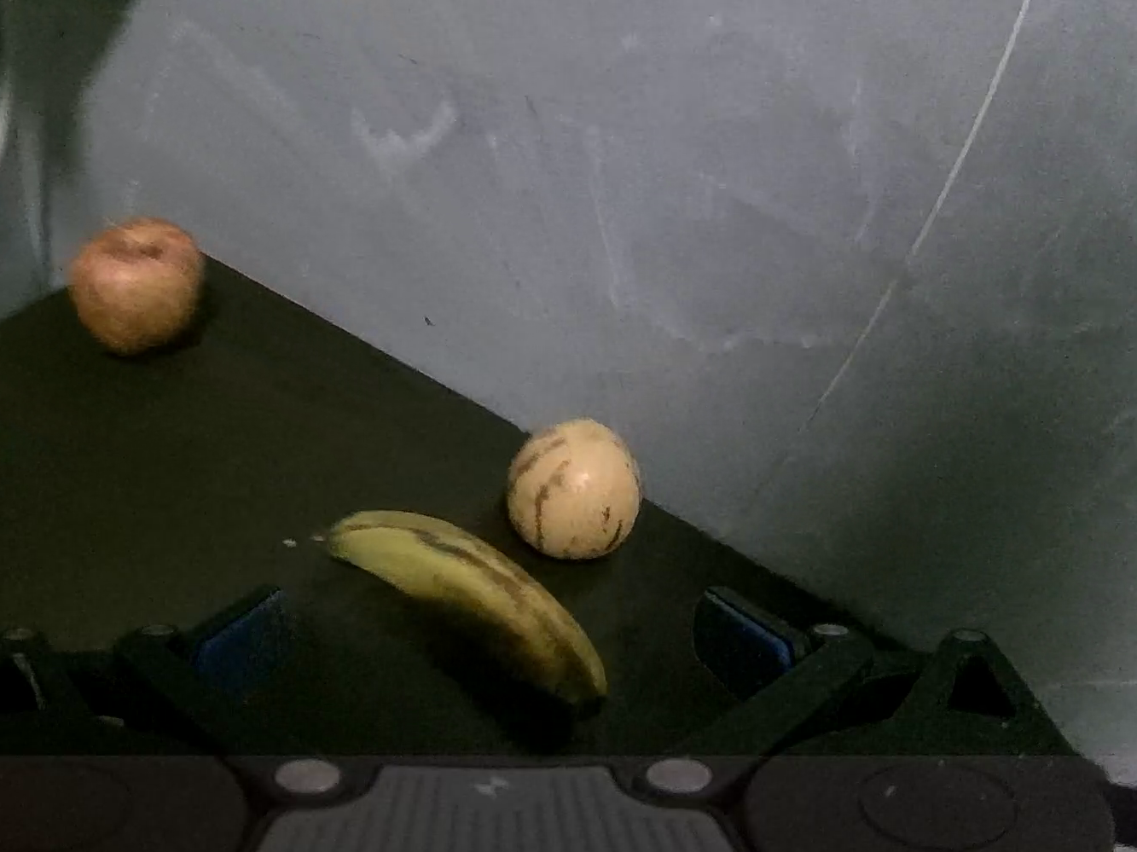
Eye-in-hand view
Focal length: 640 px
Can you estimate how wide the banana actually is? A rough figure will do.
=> 1 in
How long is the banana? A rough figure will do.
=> 4 in
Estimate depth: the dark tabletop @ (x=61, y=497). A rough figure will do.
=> 8 in
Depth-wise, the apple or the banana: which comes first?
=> the banana
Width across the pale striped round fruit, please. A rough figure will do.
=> 2 in
